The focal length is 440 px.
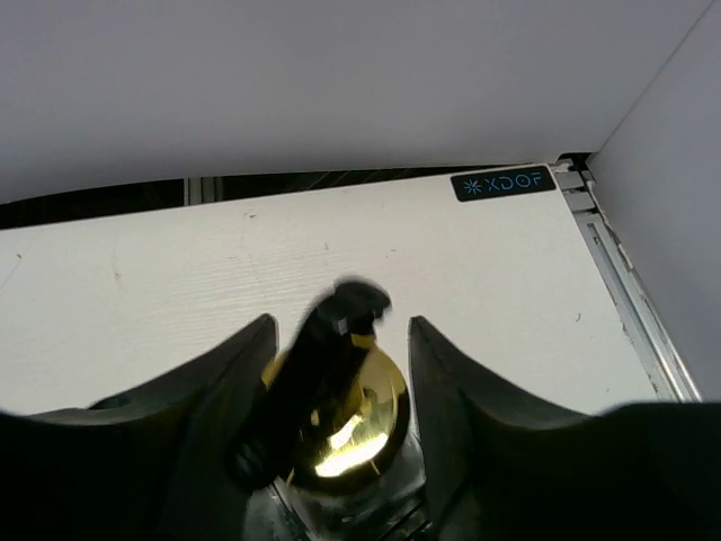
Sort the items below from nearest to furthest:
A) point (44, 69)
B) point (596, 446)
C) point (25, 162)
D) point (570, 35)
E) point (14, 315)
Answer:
point (596, 446), point (44, 69), point (570, 35), point (14, 315), point (25, 162)

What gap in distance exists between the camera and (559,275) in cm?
41.7

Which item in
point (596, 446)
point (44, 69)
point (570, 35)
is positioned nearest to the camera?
point (596, 446)

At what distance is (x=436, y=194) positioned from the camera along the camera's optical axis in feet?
1.49

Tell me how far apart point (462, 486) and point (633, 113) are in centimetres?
48.3

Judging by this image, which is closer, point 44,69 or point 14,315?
point 44,69

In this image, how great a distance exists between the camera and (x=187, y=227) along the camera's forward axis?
0.42 meters

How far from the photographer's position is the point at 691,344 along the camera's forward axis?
40.7 cm

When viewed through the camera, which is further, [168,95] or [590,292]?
[590,292]

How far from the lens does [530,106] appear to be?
41.6 cm

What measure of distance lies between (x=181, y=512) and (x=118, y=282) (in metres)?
0.38

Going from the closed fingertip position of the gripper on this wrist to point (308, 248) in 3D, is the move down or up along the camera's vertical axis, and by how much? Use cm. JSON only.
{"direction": "up", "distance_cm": 4.4}

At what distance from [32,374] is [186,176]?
0.23 meters

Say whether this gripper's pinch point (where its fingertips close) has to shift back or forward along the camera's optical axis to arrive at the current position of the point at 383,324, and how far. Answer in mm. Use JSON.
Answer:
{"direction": "forward", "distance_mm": 239}

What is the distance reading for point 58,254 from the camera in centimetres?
40.5

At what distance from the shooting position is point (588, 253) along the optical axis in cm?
43.0

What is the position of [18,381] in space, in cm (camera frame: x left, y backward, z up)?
(27.8, -35.4, -8.5)

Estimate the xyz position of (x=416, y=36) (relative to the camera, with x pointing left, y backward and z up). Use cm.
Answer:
(-4.3, -33.9, 18.6)

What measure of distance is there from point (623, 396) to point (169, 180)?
0.48 m

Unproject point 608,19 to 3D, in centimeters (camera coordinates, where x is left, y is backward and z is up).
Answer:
(-19.4, -34.1, 20.1)

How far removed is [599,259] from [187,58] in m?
0.42

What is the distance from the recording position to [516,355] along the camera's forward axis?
1.247 ft

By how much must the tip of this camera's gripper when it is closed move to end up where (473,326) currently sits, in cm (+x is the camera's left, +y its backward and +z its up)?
(-10.6, -24.2, -2.7)

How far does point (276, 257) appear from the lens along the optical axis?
41.3 cm

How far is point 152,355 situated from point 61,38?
0.24 m

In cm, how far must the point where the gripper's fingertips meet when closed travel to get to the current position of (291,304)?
24.9

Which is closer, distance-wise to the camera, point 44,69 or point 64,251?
point 44,69
